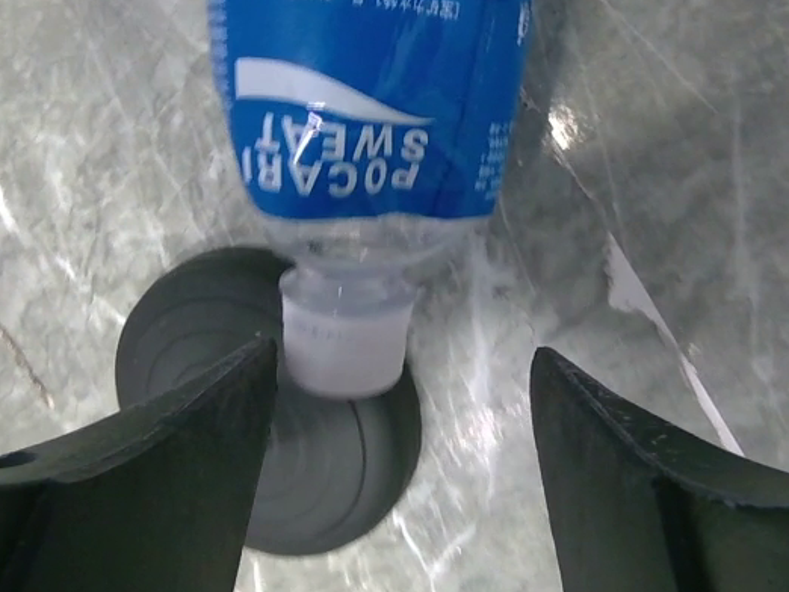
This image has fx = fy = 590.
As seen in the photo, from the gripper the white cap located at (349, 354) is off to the left.
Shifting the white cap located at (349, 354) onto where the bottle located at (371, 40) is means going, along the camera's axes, 0 inches right, 2 inches up and 2 inches back.
